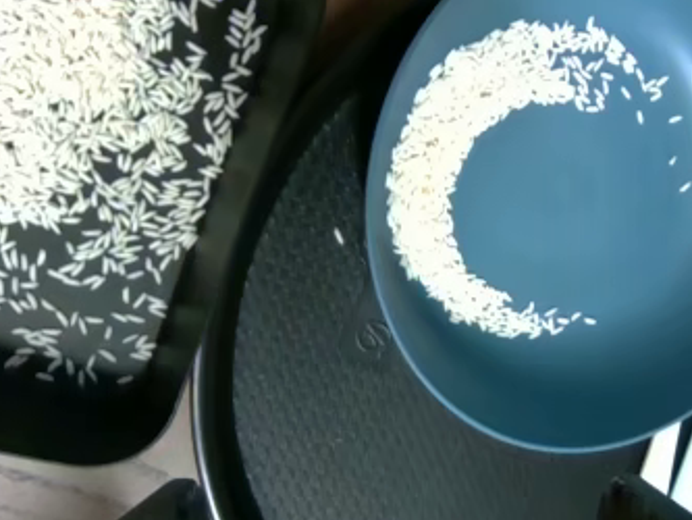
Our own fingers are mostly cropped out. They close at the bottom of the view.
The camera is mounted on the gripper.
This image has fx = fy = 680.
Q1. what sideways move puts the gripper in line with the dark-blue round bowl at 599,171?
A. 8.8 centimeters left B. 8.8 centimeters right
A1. B.

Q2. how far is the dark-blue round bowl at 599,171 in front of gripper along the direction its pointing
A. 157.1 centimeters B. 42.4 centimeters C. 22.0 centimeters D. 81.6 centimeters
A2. C.

